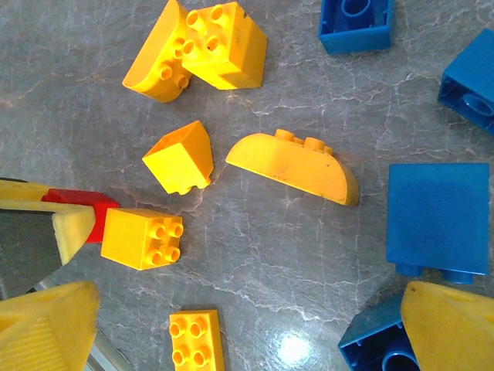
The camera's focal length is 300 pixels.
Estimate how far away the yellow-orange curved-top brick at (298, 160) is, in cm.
13.8
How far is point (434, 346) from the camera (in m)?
0.079
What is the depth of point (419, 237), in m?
0.111
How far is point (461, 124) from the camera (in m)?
0.134
